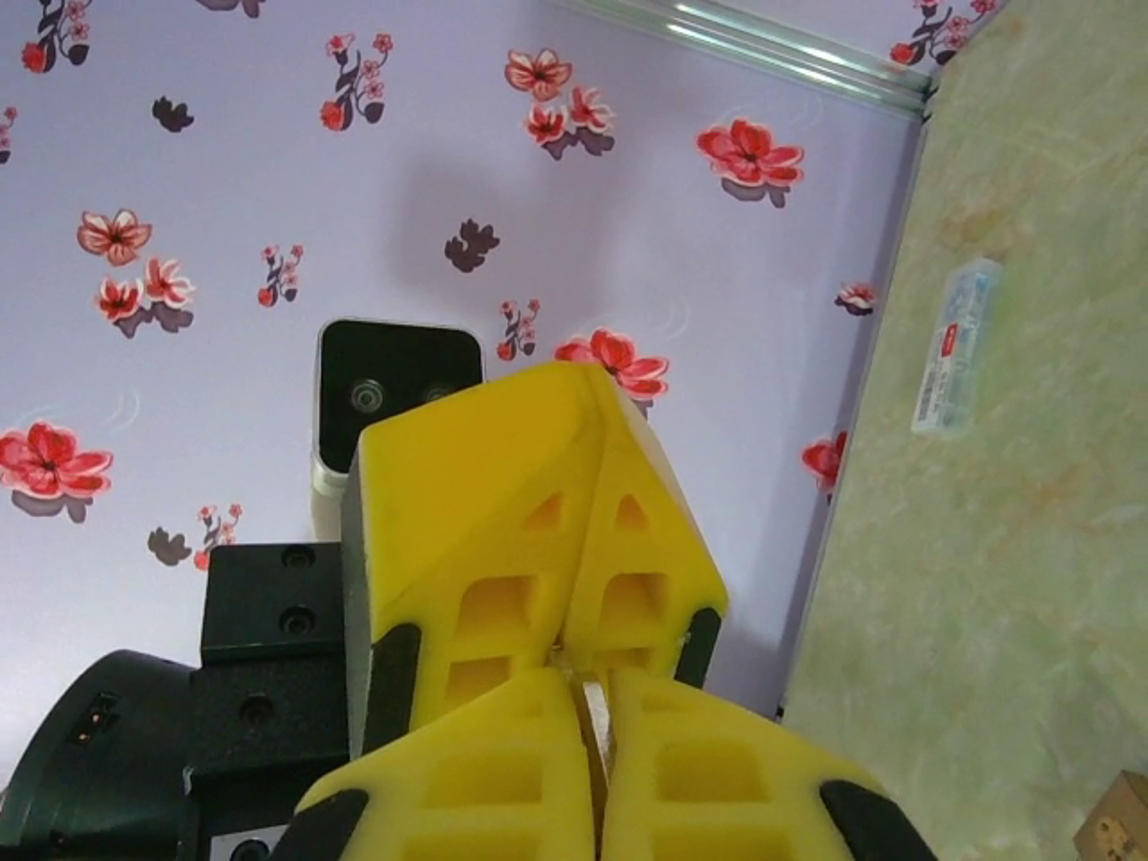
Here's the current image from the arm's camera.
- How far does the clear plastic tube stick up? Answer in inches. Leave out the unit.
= 0.7
